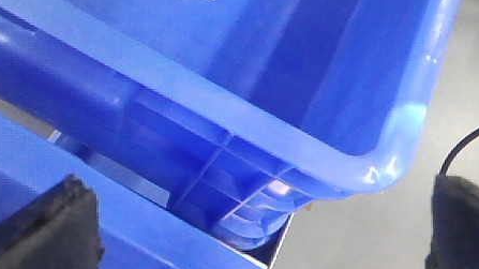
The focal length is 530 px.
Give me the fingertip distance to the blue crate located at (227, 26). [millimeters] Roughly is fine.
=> Something like 306 mm.
